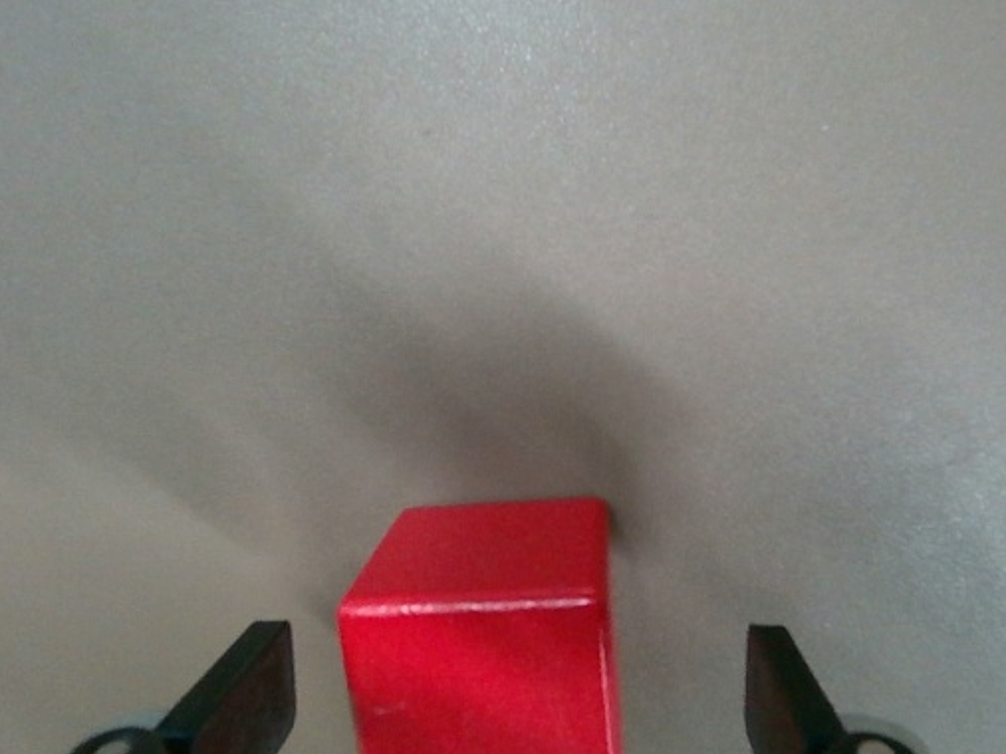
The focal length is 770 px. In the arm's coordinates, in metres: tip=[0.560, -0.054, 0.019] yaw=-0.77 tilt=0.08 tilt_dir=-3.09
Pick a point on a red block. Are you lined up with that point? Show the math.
Red block: pixel (473, 618)
Where the gripper would land: (521, 674)
Gap right in the picture ≈ -0.005 m
Gap up in the picture ≈ 0.026 m
Picture right, in the arm's axes = (cos(yaw), sin(yaw)) = (cos(-0.77), sin(-0.77)) = (0.718, -0.696)
Picture up, in the arm's axes = (-sin(yaw), cos(yaw)) = (0.696, 0.718)
Move = gap right · picture right + gap up · picture up = -0.005 · (0.718, -0.696) + 0.026 · (0.696, 0.718) = (0.015, 0.022) m
Target = tip + move = (0.560, -0.054) + (0.015, 0.022) = (0.575, -0.032) m
Distance to move = √(0.015² + 0.022²) = 0.027 m
Lined up (within 0.02 m)? 0.027 ≥ 0.02, so no
